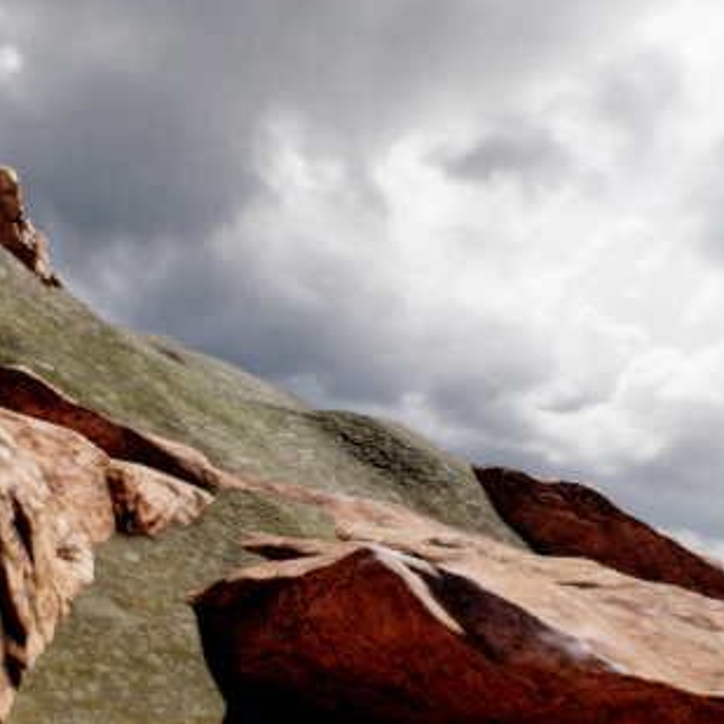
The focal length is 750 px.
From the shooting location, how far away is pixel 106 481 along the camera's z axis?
98.1 feet

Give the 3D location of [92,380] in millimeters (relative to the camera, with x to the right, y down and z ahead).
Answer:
(-17942, 1327, 48299)

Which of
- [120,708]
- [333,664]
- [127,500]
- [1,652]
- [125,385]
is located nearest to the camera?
[1,652]

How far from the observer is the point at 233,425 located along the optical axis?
55.2 m

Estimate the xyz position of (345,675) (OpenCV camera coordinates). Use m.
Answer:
(-0.49, 9.66, 21.90)

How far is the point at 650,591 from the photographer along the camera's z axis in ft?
101

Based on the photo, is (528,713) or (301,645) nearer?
(528,713)

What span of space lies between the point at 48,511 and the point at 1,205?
56.9 metres

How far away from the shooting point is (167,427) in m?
45.8

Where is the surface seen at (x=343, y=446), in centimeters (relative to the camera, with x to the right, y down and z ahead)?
(-178, 749, 6414)

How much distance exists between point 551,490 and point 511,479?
3.51m

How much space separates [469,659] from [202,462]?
2162 cm

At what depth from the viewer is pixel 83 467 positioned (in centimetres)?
2881

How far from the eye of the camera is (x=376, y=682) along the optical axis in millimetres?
21669

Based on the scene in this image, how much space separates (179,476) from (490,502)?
37.1 meters

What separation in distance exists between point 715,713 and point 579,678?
3.20 meters

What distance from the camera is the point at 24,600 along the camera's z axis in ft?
58.3

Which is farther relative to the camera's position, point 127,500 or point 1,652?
point 127,500

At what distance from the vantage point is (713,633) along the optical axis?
96.3ft

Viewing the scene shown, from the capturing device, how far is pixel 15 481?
19.8 m

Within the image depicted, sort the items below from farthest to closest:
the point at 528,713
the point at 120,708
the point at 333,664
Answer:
the point at 333,664 → the point at 528,713 → the point at 120,708

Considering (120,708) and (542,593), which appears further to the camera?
(542,593)

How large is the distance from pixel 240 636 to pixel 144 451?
14.8m
